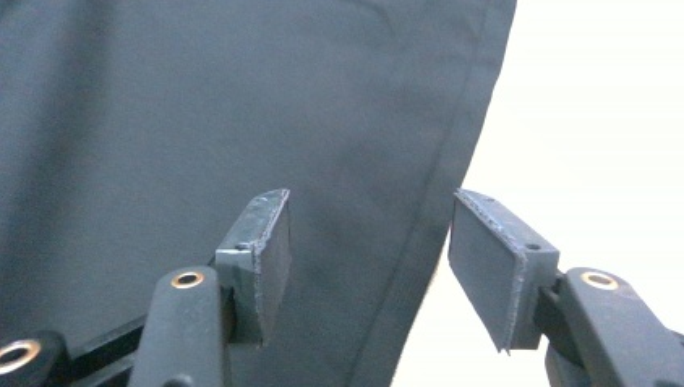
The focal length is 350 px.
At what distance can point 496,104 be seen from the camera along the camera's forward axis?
169 millimetres

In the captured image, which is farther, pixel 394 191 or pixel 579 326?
pixel 394 191

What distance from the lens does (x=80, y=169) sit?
5.92 inches

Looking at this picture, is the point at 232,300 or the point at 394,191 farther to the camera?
the point at 394,191

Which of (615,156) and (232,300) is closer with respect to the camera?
(232,300)

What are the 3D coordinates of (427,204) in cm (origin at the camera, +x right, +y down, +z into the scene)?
(3.5, 0.5, 14.6)

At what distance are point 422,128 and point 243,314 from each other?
123mm

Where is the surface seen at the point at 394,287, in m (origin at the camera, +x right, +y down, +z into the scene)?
(0.019, 0.034, 0.128)

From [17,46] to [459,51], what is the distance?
234 millimetres

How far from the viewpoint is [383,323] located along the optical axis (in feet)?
0.397

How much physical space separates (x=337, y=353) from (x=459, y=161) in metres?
0.095

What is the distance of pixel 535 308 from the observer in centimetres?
6.7

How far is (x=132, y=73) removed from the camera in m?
0.171

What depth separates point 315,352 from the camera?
0.389 ft

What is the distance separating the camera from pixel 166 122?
16.1cm

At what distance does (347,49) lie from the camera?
0.182m

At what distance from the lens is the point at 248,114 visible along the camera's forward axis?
162mm

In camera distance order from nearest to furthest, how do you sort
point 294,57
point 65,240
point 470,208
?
point 470,208, point 65,240, point 294,57

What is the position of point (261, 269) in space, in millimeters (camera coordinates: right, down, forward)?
(-16, 15, 70)

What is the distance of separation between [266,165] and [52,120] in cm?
10.4

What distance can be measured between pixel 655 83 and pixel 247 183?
198 mm

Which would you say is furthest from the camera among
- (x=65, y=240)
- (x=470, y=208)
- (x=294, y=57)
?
(x=294, y=57)

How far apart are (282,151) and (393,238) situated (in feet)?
0.205
